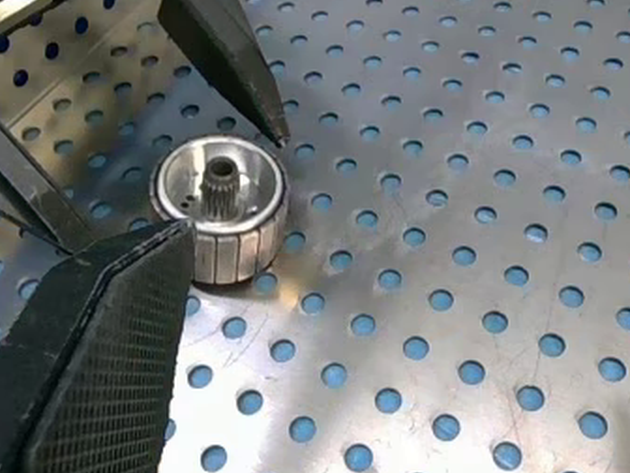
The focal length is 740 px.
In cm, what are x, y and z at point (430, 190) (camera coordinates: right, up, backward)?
(3.7, 1.5, -23.3)

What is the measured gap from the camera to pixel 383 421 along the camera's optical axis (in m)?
0.192

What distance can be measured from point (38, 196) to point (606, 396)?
15.0cm

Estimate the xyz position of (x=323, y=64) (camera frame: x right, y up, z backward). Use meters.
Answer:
(0.003, 0.064, -0.274)

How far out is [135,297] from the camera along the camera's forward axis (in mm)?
84

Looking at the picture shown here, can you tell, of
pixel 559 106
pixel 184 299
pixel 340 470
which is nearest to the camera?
pixel 184 299

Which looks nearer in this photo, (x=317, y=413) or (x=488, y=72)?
(x=317, y=413)

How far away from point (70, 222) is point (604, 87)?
180mm

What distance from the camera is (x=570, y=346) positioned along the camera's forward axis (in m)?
0.196

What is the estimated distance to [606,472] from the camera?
0.177 m

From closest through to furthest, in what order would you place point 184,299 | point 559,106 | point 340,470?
point 184,299
point 340,470
point 559,106

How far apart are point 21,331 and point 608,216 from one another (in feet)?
0.620

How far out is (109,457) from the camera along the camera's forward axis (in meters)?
0.075

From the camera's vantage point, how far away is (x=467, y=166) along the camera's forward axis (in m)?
0.237

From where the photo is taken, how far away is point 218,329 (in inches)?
8.35

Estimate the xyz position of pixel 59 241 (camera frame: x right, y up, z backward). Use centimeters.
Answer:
(-6.4, -0.1, -19.0)

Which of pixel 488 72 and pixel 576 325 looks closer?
pixel 576 325

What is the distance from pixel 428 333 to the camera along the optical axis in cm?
20.5

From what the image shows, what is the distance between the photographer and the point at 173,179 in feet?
0.714

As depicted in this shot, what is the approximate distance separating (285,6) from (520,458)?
20.0cm

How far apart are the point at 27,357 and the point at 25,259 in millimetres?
177
